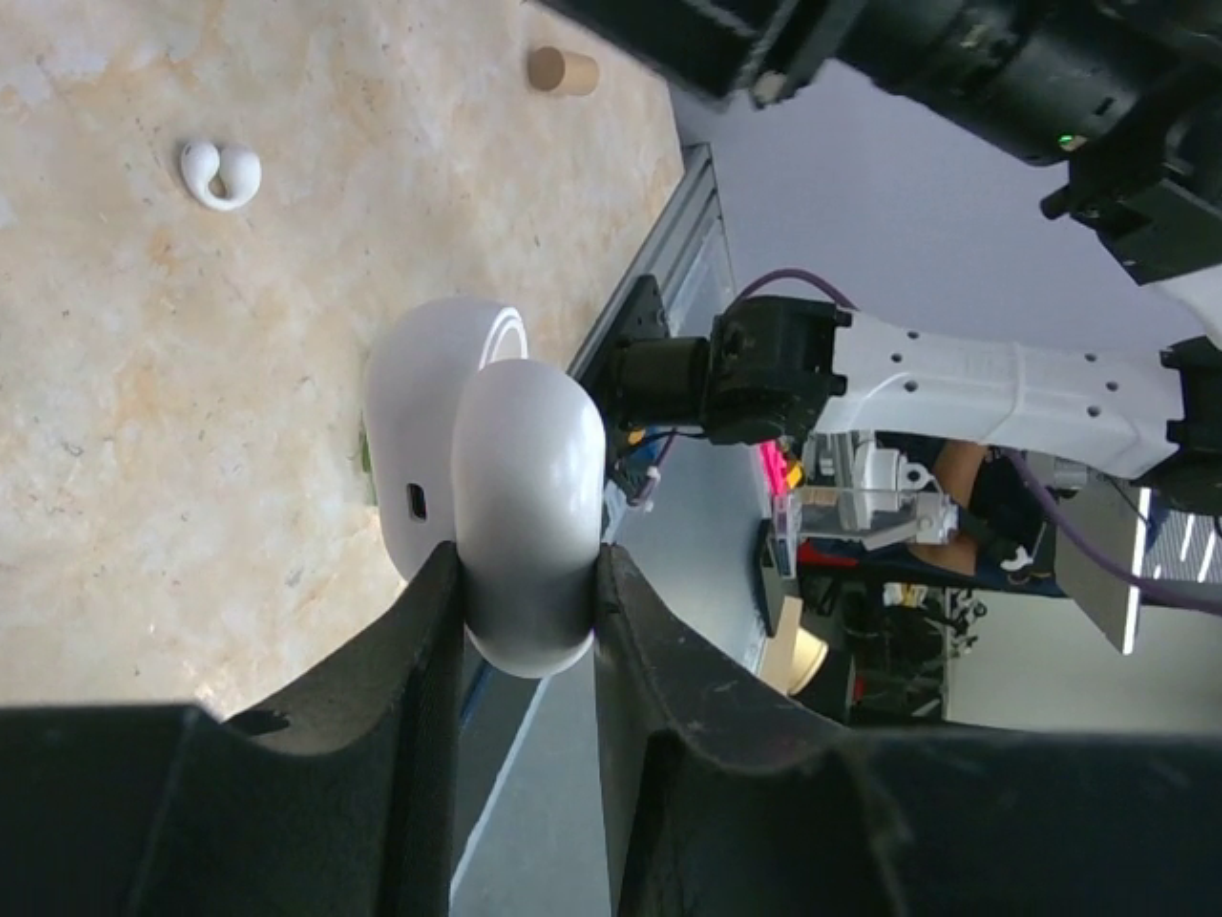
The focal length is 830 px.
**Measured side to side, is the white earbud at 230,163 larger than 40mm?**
no

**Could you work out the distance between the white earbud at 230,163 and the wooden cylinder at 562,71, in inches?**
10.1in

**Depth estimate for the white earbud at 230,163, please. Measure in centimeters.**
28.3cm

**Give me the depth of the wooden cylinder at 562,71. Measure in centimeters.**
47.3cm

